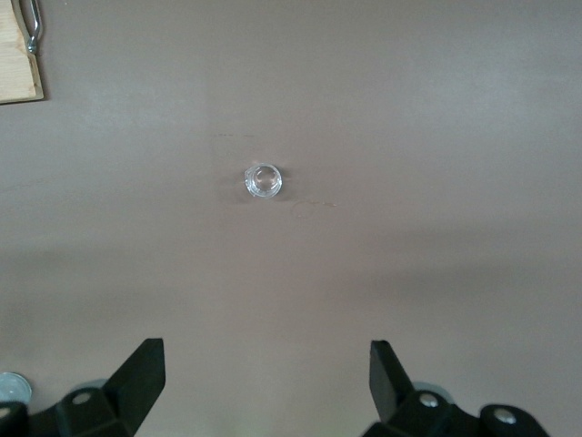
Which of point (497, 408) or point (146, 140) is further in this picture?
point (146, 140)

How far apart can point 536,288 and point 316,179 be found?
41.1 cm

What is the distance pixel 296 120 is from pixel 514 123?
33.0 centimetres

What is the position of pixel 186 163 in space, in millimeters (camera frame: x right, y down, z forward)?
(-162, -86, 535)

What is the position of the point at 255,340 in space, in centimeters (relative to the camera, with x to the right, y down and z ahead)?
(-6.3, 20.3, 59.0)

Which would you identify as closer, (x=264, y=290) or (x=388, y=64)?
(x=388, y=64)

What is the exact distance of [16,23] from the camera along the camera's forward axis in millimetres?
480

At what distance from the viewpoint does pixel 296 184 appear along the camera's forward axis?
543 mm

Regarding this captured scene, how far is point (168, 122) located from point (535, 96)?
0.55 m

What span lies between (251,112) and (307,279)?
0.902ft

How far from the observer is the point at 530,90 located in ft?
1.71

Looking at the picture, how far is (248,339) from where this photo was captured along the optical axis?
0.59 m

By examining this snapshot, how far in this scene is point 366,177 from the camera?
0.54m

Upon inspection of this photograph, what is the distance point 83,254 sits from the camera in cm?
55.9

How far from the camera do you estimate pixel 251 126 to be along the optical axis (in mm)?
526

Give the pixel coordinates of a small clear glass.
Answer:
(263, 181)

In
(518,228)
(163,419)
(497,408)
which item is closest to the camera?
(497,408)

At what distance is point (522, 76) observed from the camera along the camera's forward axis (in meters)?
0.52
